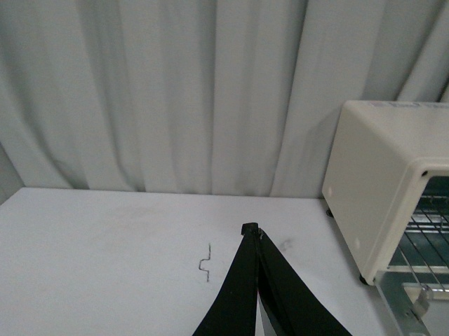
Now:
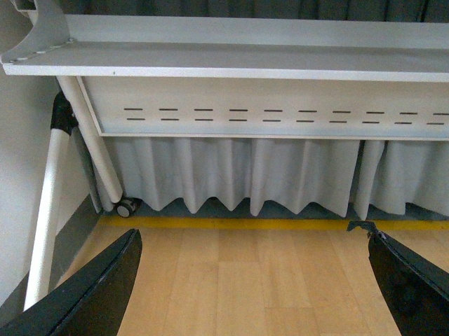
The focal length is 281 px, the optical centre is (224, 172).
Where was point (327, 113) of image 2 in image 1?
hidden
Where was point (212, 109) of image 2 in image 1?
hidden
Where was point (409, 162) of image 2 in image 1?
hidden
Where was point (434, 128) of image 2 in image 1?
out of view
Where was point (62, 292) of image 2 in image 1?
on the gripper
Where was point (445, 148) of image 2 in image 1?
out of view
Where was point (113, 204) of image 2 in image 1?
hidden
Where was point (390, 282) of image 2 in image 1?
on the gripper
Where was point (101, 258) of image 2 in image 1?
on the gripper
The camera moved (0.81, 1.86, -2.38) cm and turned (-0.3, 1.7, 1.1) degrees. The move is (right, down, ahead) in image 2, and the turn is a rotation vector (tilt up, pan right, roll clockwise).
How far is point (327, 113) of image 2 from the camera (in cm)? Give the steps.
Same point in image 1: hidden, so can't triangulate
Estimated depth ≈ 71.7 cm
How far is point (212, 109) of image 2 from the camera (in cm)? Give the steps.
Same point in image 1: hidden, so can't triangulate
Estimated depth ≈ 70.3 cm
